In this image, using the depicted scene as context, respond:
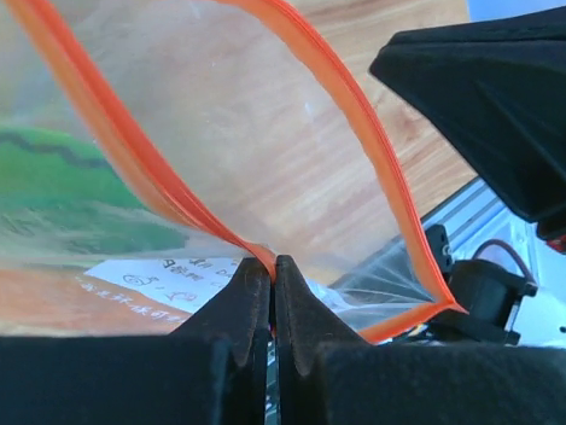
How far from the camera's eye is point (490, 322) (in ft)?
1.41

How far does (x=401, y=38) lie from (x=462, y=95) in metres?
0.03

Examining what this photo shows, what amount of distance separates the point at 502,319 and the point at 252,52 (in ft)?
1.07

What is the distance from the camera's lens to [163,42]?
1.177 ft

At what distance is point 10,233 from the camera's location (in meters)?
0.29

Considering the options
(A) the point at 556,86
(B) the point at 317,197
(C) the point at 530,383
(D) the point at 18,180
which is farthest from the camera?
(B) the point at 317,197

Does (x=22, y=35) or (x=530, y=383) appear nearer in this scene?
(x=530, y=383)

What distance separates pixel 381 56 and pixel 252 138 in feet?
0.87

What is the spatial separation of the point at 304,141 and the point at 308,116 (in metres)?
0.02

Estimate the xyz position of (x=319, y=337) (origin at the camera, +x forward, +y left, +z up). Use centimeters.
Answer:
(8.1, -0.6, -2.1)

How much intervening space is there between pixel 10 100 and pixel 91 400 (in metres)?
0.32

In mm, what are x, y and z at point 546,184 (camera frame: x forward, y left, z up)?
(164, -91, 10)

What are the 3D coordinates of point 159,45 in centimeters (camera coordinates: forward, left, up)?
(35.8, 9.5, 12.9)

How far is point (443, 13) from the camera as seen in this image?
0.56 metres

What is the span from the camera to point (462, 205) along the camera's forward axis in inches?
24.88

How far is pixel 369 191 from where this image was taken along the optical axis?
51.6cm

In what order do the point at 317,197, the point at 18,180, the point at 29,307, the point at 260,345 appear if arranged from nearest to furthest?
the point at 260,345 < the point at 18,180 < the point at 29,307 < the point at 317,197

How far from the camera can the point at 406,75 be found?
162 mm

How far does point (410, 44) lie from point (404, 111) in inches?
15.42

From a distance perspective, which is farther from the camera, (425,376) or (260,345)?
(260,345)

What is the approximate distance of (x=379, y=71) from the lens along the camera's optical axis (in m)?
0.17

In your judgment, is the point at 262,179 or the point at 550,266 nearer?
the point at 262,179

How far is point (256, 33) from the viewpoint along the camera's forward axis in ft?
1.34
